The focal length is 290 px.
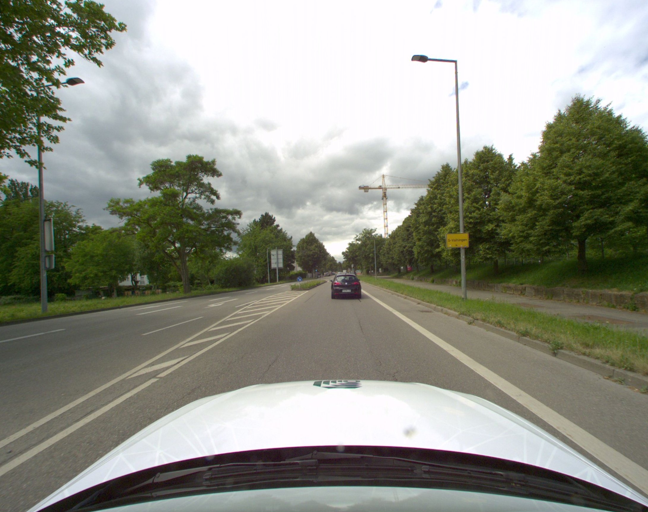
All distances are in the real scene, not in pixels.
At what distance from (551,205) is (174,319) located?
16.7 m

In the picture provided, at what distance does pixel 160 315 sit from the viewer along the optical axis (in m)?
11.3

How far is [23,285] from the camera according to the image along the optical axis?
55773mm

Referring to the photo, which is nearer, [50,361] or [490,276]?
[50,361]

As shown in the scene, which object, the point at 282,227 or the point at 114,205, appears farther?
the point at 282,227

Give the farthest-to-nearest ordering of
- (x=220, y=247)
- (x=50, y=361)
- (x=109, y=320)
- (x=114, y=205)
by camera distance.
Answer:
(x=220, y=247)
(x=114, y=205)
(x=109, y=320)
(x=50, y=361)

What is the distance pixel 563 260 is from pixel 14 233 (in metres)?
106

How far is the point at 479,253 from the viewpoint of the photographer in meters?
21.9

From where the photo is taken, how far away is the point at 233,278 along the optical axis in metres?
32.4

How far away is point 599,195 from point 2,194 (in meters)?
26.3

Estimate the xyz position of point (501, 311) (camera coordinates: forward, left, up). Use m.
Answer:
(7.99, -5.08, -1.57)

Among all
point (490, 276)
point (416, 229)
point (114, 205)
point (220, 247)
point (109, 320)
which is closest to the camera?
point (109, 320)

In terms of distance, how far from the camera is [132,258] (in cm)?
5664

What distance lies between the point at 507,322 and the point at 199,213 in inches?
957

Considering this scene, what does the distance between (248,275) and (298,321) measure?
28.2 metres

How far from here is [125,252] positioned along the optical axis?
57904 mm

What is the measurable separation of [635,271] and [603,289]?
6.57 feet

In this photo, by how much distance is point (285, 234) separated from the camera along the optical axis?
63.3 metres

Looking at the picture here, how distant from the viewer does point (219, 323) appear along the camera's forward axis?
873 cm

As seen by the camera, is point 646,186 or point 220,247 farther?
point 220,247

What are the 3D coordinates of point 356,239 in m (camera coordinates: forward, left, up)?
(65.43, -7.52, 3.70)

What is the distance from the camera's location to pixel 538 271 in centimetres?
1939

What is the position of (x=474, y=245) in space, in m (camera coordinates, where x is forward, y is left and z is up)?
(22.78, -12.08, 0.78)
